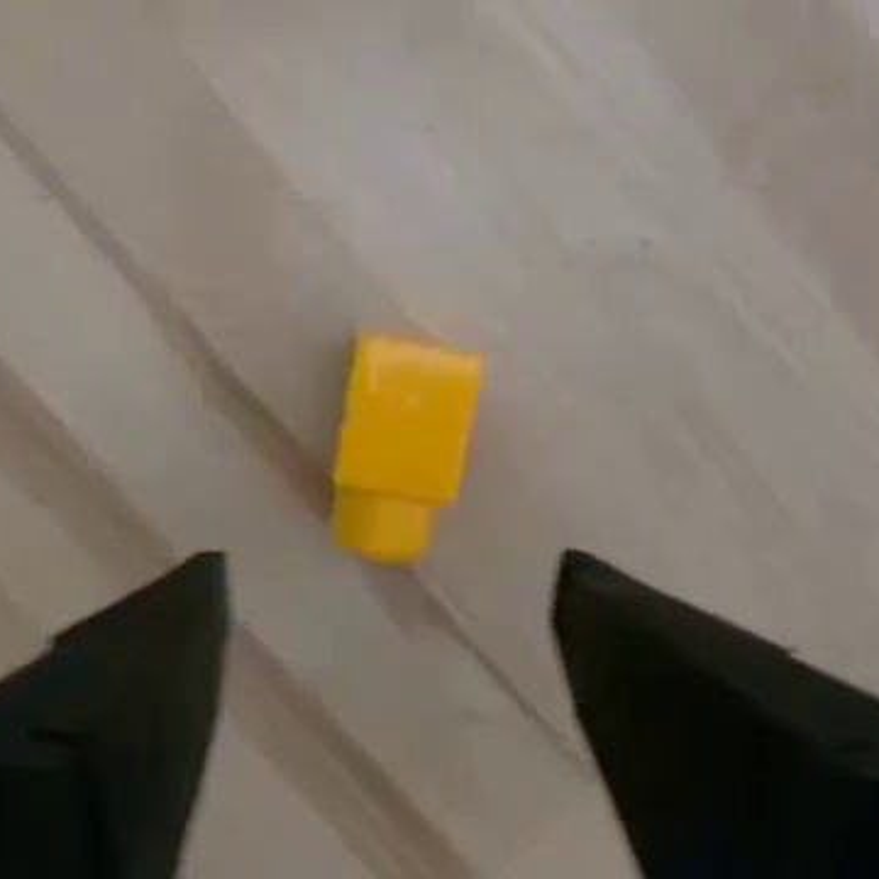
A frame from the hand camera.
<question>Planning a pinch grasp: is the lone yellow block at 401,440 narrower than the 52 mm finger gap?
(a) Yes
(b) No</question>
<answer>(a) Yes</answer>
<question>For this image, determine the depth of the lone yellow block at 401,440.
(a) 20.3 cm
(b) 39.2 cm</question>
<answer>(a) 20.3 cm</answer>
